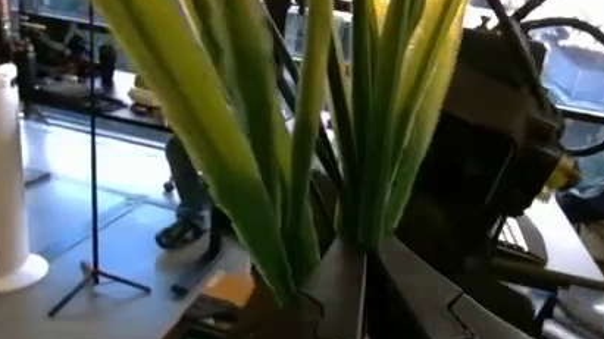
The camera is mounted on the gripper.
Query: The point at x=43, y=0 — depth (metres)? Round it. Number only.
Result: 3.5
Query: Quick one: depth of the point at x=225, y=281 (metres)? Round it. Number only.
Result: 0.8
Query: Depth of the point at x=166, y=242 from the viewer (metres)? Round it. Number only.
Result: 2.5
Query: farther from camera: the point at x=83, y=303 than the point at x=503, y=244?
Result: Yes
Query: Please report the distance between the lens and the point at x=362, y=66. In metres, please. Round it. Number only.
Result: 0.1
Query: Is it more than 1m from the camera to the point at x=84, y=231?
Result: Yes
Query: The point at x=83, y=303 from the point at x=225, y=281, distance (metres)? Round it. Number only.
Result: 1.5
